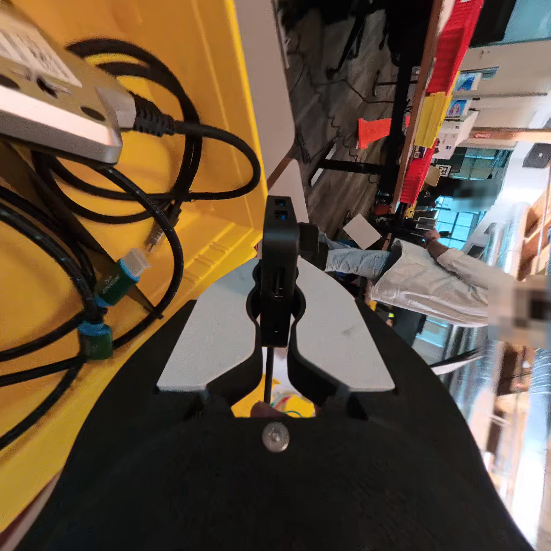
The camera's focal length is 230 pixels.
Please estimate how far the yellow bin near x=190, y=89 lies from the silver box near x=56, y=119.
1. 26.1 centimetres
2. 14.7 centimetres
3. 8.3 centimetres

2

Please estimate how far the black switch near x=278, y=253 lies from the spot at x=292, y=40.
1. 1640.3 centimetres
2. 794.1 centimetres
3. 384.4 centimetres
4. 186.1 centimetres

4

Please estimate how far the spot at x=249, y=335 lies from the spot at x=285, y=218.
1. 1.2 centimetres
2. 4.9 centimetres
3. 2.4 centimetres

2

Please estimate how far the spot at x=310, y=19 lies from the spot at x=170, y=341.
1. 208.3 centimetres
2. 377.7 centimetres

1

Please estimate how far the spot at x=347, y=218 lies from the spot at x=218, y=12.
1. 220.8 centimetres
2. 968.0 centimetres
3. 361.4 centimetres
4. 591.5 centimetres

3

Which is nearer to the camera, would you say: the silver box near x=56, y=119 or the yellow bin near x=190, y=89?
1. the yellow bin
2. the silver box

2

